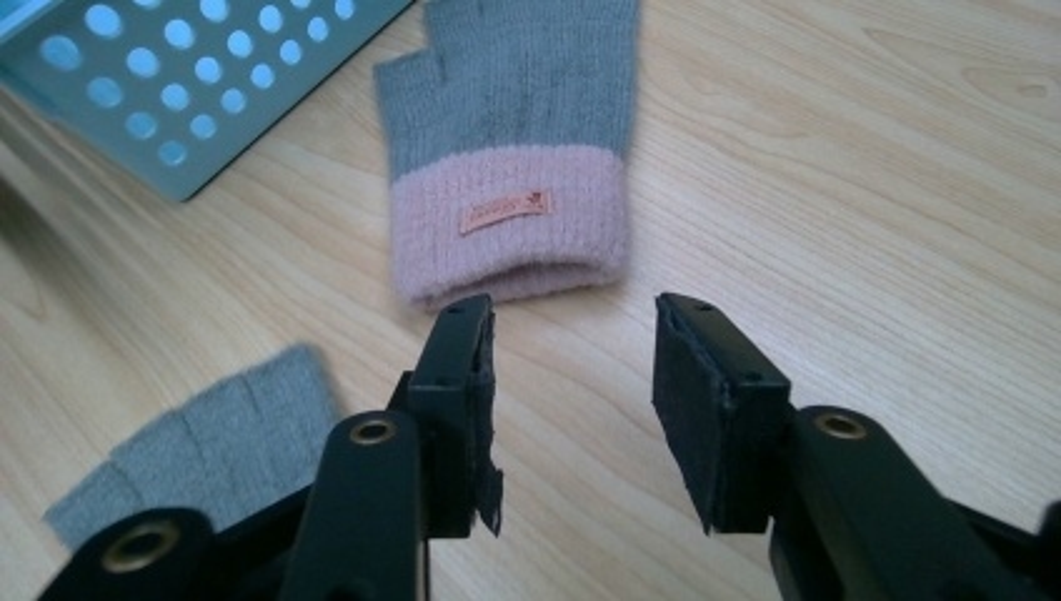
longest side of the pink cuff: 0.079m
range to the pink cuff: 0.180m
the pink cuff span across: 0.053m
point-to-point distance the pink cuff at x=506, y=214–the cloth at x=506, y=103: 0.056m
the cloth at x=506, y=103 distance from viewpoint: 0.209m
